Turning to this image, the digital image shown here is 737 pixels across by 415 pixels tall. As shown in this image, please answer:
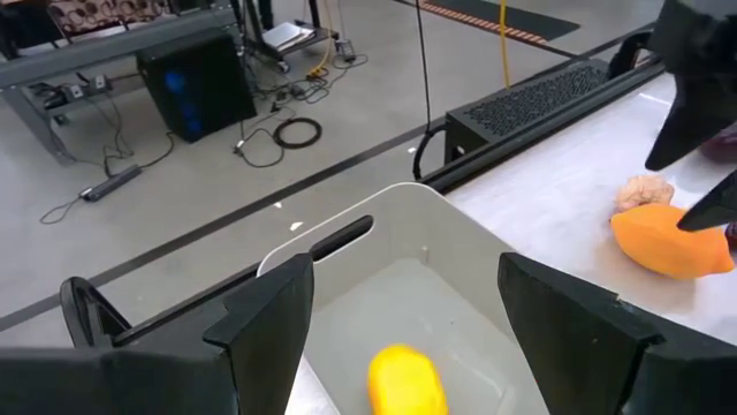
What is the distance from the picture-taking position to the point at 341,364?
0.894 ft

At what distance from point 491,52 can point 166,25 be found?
213.2 centimetres

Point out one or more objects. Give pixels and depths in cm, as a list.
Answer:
- yellow fruit [405,380]: 21.9 cm

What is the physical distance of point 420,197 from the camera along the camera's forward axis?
285mm

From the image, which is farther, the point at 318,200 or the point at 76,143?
the point at 76,143

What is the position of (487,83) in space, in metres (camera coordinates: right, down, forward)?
(0.742, -0.817, 2.380)

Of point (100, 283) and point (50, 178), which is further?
point (50, 178)

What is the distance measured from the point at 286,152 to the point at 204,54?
691 mm

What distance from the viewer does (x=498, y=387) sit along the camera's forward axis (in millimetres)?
250

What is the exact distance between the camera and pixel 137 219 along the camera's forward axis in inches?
69.30

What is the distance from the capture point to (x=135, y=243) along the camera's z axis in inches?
64.77

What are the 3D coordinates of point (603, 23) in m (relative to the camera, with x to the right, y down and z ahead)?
(1.824, -1.473, 2.900)

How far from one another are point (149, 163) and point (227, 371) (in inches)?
94.94

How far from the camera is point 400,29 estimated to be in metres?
3.232

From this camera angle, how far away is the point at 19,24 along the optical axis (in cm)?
221.9

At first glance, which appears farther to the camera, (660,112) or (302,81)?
(302,81)

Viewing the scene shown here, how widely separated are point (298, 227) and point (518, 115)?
3.236 feet

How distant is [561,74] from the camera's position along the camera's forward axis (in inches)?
45.78
